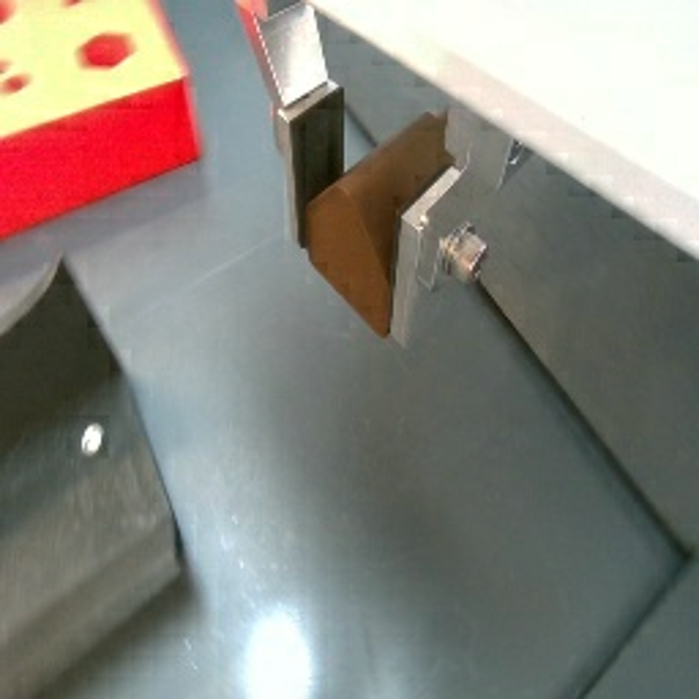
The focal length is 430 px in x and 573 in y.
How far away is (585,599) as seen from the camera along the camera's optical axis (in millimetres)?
201

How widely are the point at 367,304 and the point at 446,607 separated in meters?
0.125

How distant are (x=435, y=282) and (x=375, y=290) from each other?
0.022 metres

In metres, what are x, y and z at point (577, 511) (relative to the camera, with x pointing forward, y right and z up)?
(0.219, 0.122, -0.063)

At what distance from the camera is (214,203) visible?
0.299 meters

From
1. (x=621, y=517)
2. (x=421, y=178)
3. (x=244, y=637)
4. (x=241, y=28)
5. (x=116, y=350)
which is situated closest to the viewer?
(x=421, y=178)

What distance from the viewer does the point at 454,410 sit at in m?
0.240

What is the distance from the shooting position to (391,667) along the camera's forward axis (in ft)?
0.611

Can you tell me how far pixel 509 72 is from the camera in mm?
67

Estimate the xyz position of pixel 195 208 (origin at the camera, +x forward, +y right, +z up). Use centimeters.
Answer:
(29.6, -10.2, 7.4)

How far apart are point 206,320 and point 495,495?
0.180 metres

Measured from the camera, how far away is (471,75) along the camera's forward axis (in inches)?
2.79

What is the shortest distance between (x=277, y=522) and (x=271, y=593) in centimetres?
2.5

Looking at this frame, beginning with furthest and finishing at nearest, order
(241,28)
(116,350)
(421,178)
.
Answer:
(241,28) → (116,350) → (421,178)

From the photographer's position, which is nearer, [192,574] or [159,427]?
[192,574]

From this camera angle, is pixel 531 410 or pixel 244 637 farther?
pixel 531 410

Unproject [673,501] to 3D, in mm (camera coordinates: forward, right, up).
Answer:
(208, 163, -56)

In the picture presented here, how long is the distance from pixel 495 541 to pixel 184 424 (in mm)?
168

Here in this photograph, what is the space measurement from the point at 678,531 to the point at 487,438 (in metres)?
0.094

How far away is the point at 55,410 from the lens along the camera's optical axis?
21.8 centimetres

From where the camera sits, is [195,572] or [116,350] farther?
[116,350]

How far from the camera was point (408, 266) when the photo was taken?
112mm

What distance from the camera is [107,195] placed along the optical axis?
296 mm
